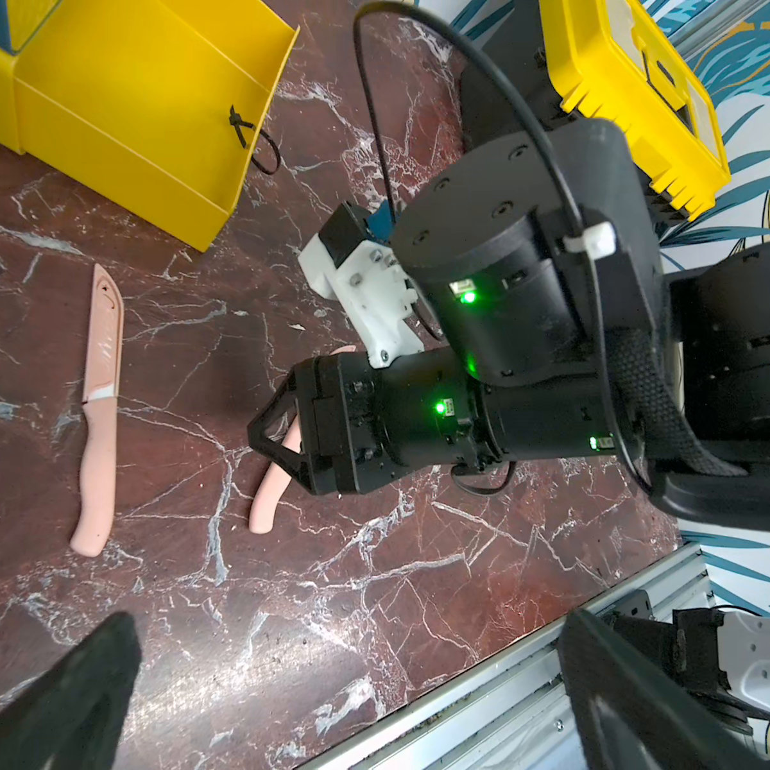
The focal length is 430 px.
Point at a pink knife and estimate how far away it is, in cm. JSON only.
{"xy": [102, 370], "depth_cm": 27.3}
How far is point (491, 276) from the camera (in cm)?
12.7
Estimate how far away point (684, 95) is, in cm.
54.7
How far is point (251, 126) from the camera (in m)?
0.34
